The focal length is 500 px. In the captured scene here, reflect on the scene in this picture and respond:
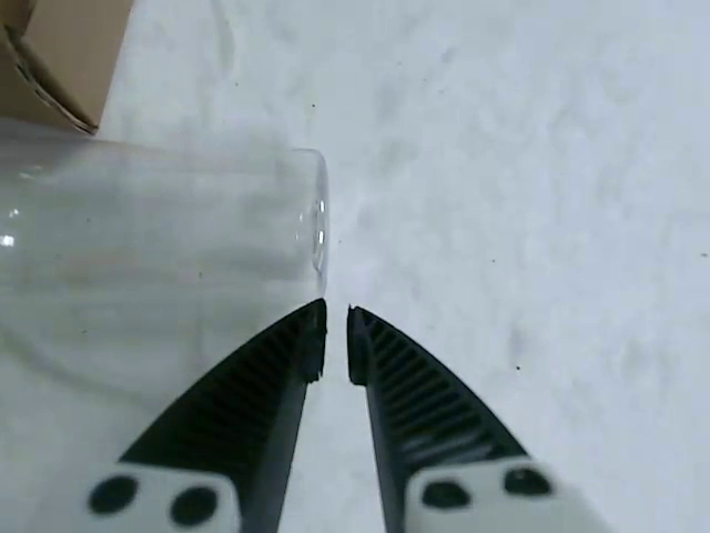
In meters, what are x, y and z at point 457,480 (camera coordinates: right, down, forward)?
(0.015, 0.033, 0.078)

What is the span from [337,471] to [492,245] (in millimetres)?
92

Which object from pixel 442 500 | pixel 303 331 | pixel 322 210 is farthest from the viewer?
pixel 322 210

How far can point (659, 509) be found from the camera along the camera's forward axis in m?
0.177

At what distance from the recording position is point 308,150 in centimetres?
17.0

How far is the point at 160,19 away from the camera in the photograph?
16.6cm

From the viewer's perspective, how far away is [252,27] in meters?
0.172

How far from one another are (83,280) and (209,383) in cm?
7.3

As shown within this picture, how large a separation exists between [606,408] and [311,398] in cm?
10.5

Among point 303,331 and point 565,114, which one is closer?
point 303,331

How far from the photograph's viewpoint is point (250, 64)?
0.557ft

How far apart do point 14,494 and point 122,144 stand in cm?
10.6

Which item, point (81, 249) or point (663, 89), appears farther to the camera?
point (663, 89)

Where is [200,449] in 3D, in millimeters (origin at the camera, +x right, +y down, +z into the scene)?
(-28, 31, 86)

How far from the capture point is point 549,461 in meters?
0.171

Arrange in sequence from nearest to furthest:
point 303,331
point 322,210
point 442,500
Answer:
point 442,500, point 303,331, point 322,210

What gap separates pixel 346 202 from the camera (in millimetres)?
170

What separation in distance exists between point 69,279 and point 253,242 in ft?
0.179

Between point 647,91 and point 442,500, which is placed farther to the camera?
point 647,91

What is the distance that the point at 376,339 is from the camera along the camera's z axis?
12.3 cm

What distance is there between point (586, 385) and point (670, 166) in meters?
0.096

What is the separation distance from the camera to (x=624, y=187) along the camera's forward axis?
19.4 cm

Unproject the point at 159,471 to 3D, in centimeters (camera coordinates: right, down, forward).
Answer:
(-3.2, 3.2, 7.8)
